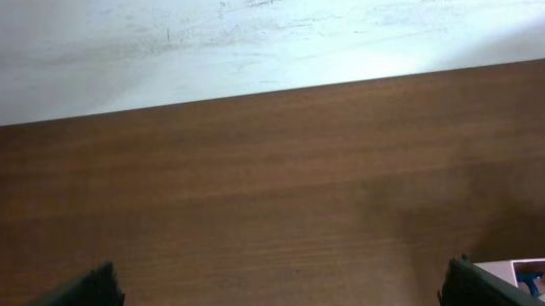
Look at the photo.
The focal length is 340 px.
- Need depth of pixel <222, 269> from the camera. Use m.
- 0.417 meters
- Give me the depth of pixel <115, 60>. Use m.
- 0.412 meters
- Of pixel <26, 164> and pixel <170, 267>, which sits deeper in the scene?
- pixel <26, 164>
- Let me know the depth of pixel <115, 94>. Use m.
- 0.476 meters
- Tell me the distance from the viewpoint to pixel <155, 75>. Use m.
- 0.446 meters
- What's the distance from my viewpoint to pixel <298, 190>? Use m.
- 0.446 meters
